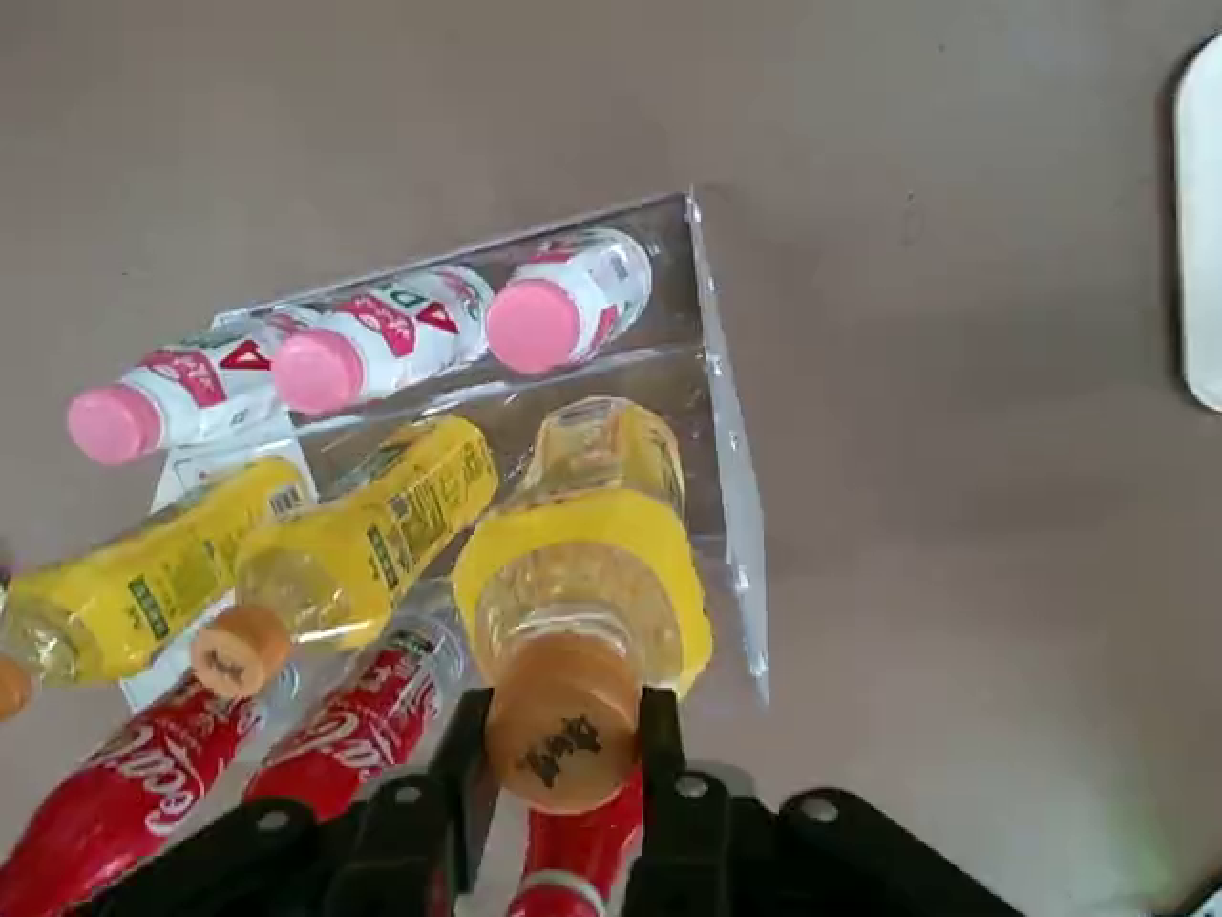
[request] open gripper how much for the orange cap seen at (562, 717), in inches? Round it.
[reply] 1 in
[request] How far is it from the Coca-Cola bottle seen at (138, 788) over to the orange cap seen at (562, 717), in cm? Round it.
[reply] 28 cm
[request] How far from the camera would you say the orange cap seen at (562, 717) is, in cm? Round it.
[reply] 13 cm
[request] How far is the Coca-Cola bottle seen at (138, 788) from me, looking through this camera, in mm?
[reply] 313 mm
